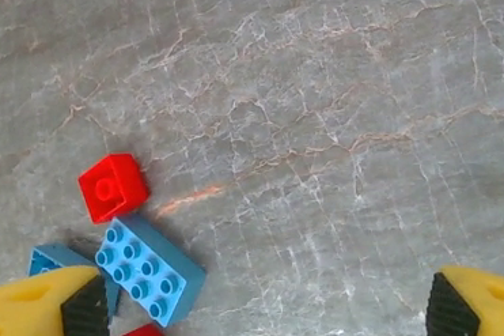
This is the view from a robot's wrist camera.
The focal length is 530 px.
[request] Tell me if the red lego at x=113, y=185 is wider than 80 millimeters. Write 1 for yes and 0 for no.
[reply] 0
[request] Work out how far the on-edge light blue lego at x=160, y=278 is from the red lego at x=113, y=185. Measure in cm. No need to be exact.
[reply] Approximately 6 centimeters.
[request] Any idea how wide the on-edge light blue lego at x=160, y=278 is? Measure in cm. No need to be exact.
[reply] Approximately 4 centimeters.
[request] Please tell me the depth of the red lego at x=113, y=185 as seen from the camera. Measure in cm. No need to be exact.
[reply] Approximately 32 centimeters.
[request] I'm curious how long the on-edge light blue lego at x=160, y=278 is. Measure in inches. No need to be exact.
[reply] Approximately 3 inches.
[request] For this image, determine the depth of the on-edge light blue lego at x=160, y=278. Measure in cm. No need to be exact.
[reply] Approximately 30 centimeters.
